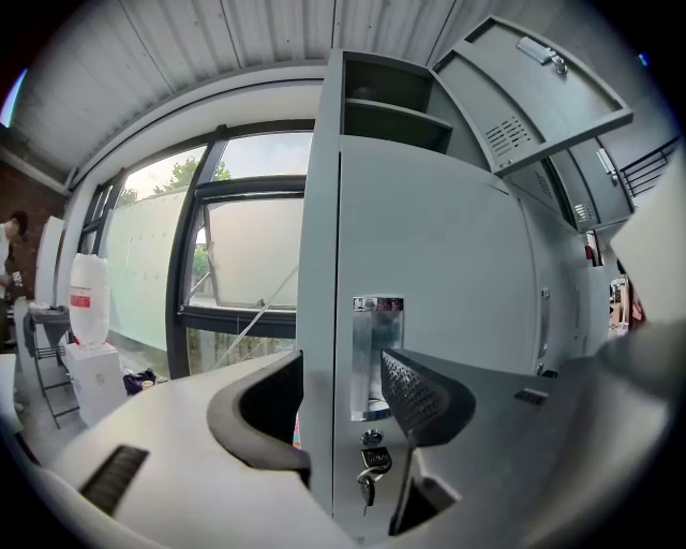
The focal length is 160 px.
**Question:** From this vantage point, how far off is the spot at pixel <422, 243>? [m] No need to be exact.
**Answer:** 0.13 m

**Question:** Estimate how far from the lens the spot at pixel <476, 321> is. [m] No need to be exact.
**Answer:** 0.12 m

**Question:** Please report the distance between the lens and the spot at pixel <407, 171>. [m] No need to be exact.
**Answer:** 0.15 m

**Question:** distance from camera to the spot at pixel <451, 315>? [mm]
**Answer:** 118 mm

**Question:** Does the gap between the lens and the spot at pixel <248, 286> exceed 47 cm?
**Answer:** yes

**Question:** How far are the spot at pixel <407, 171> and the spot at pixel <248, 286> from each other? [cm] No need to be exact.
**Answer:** 120 cm

